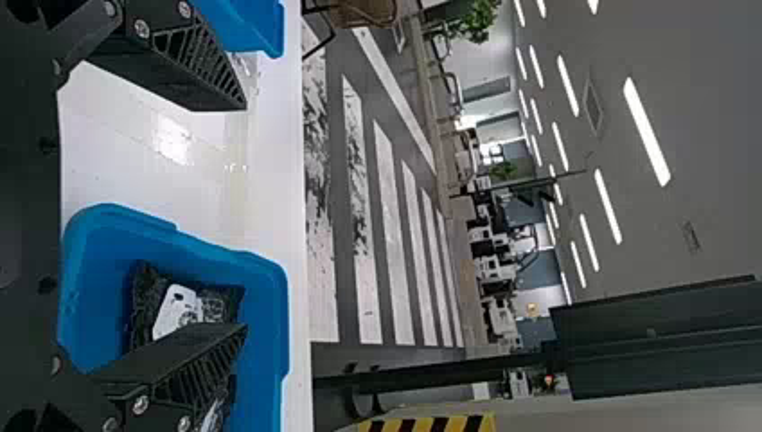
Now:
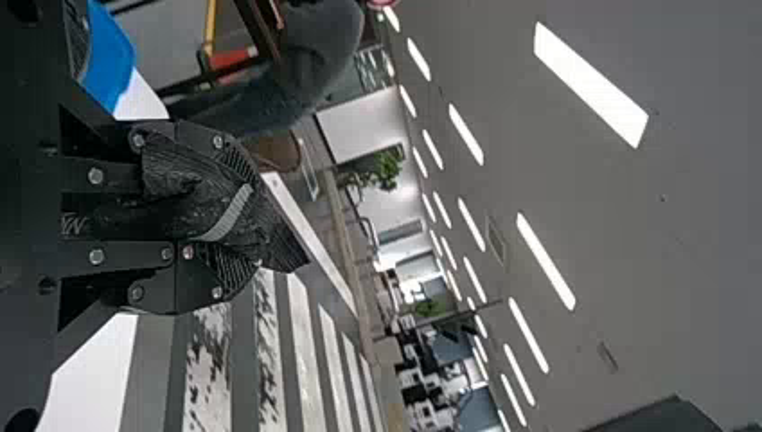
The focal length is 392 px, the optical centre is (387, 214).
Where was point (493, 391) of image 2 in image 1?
[559, 254]
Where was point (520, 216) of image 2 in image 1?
[628, 82]
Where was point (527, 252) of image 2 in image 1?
[627, 122]
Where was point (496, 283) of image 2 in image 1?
[584, 152]
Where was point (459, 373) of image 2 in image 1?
[528, 235]
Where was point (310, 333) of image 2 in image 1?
[393, 186]
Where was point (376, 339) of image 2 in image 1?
[452, 196]
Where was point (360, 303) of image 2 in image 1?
[439, 161]
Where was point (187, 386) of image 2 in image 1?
hidden
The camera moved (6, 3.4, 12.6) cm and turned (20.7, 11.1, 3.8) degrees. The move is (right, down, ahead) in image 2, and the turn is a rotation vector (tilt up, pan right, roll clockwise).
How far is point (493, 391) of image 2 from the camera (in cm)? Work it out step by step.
Match in image 1: (559, 254)
Lens distortion: small
Corrected for the turn = (559, 254) rotated by (-20.7, -11.1, -3.8) degrees = (493, 392)
Disparity in y = 392 - 391 = 1 px, too small to triangulate
Estimated depth ~ 1029.6 cm
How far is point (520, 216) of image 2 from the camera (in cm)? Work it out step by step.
Match in image 1: (628, 82)
Lens distortion: small
Corrected for the turn = (628, 82) rotated by (-20.7, -11.1, -3.8) degrees = (520, 222)
Disparity in y = 222 - 216 = 6 px, too small to triangulate
Estimated depth ~ 493.2 cm
